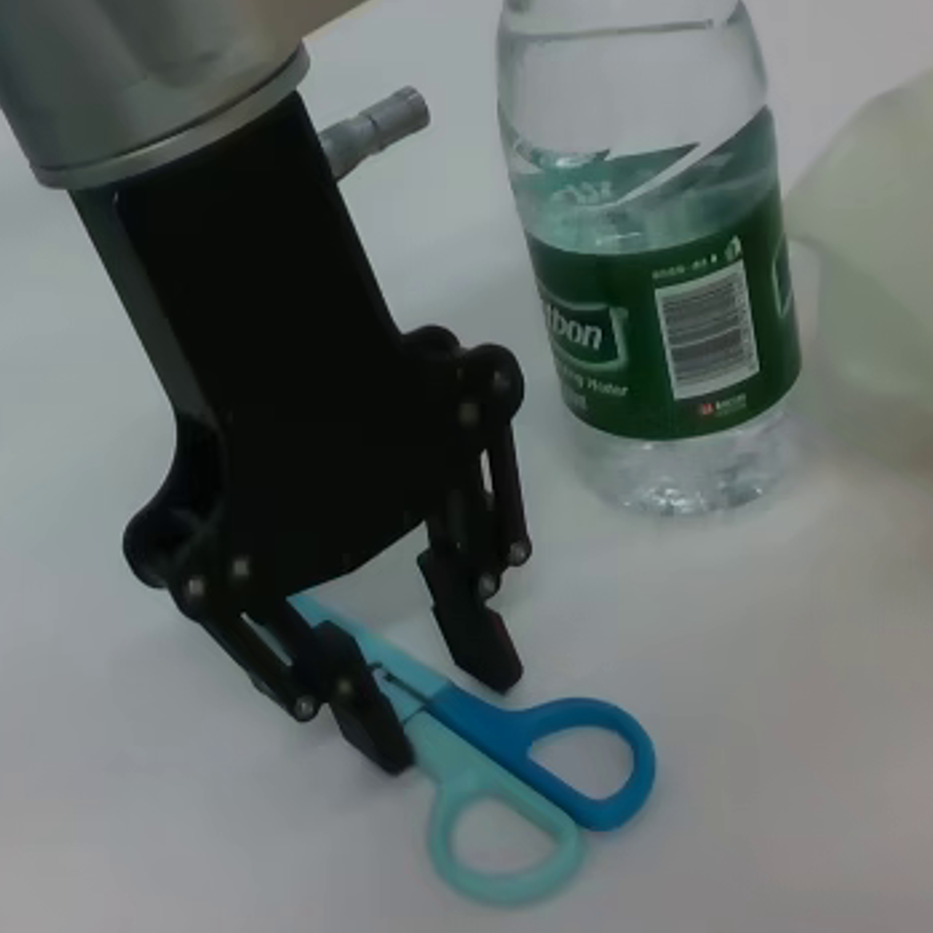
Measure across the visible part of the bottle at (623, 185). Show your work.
Actual size: about 5.8 cm
Endpoints: (516, 209), (777, 153)
Size in pixels = sqrt((777 - 516)^2 + (209 - 153)^2) = 267 px
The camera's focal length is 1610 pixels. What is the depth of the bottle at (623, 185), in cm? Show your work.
Distance = focal length * actual size / size in pixels = 1610 * 5.8 / 267 = 35.0 cm
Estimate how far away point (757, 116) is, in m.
0.356
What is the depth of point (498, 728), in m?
0.355
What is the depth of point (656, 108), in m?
0.346
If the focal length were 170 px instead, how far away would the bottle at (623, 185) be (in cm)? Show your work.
Distance = focal length * actual size / size in pixels = 170 * 5.8 / 267 = 3.7 cm
